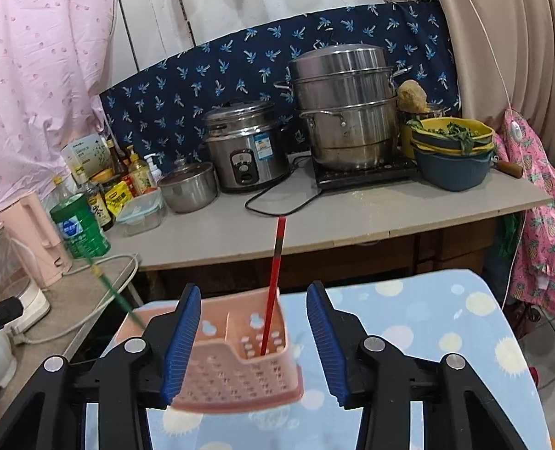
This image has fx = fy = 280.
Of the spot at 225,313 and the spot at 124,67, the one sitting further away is the spot at 124,67.
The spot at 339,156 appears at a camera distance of 28 inches.
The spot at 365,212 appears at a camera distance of 25 inches.
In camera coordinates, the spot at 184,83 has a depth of 38 inches.
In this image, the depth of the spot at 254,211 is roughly 29 inches.
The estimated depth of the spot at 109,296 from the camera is 19 inches.
